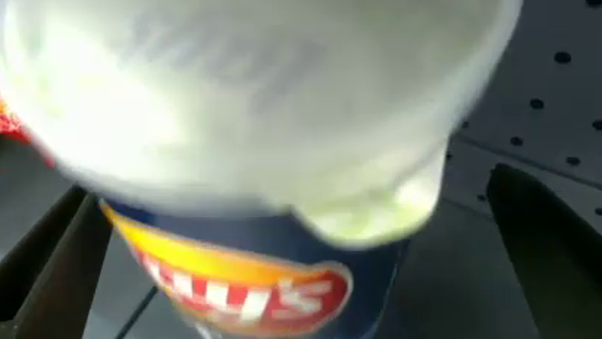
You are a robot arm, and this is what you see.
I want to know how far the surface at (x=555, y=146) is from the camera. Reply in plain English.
It's 22.0 centimetres away.
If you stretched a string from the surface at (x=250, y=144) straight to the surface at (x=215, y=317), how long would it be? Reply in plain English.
roughly 4.7 centimetres
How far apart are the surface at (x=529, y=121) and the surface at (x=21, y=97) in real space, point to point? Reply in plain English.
approx 20.9 centimetres
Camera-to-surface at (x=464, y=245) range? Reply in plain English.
Roughly 26.4 centimetres from the viewpoint.
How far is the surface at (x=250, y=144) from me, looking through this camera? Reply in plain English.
4.6 centimetres.
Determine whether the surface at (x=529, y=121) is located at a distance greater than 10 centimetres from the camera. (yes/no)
yes
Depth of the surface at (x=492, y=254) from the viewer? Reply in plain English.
About 26.1 centimetres.
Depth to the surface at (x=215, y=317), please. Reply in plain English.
Maybe 8.3 centimetres.
